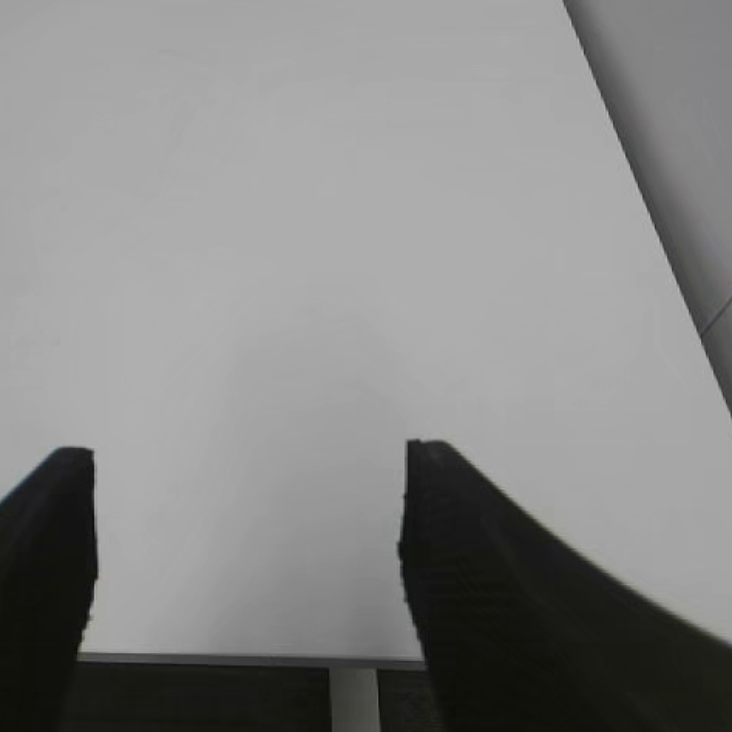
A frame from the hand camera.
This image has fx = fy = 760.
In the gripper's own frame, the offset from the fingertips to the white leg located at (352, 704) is 0.05 metres to the right, 0.24 metres down and 0.16 metres forward.
